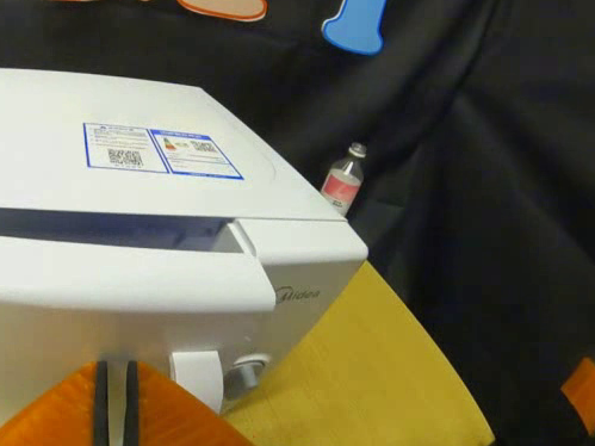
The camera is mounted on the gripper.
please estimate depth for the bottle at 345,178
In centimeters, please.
Somewhere near 60.9 centimeters.
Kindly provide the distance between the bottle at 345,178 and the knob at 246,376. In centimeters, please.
roughly 44.1 centimeters
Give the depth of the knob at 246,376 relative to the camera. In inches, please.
8.7 inches from the camera.
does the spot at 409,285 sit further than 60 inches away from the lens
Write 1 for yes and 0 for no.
0
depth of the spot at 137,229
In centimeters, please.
Estimated at 14.9 centimeters.
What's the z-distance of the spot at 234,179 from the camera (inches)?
The depth is 7.9 inches.
